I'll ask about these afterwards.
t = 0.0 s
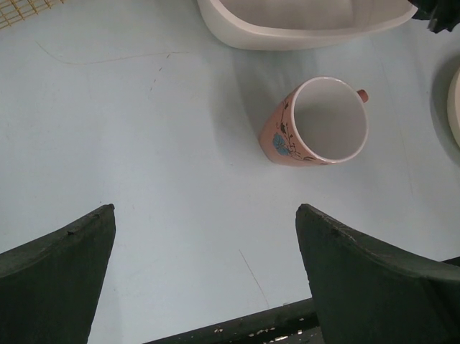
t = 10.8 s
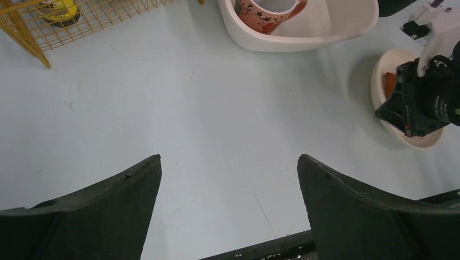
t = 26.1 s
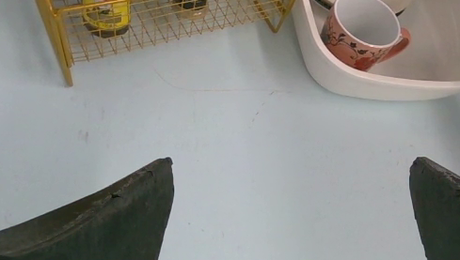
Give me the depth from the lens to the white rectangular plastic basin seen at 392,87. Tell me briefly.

Roughly 435 mm from the viewpoint.

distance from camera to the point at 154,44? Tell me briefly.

Maybe 486 mm.

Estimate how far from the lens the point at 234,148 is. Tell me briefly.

Roughly 444 mm.

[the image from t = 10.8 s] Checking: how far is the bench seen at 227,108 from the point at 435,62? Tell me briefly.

approx 274 mm

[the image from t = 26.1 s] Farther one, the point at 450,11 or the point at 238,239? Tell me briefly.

The point at 450,11, it's more distant.

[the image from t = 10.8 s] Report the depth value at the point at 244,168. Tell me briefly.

365 mm, roughly.

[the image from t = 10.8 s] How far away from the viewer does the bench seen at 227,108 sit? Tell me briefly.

It's about 375 mm away.

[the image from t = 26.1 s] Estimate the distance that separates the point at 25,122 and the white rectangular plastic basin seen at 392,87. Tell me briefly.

Around 377 mm.

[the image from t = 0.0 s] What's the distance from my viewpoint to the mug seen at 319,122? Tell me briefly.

It's 351 mm away.

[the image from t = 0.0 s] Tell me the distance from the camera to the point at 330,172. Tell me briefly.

It's roughly 401 mm from the lens.

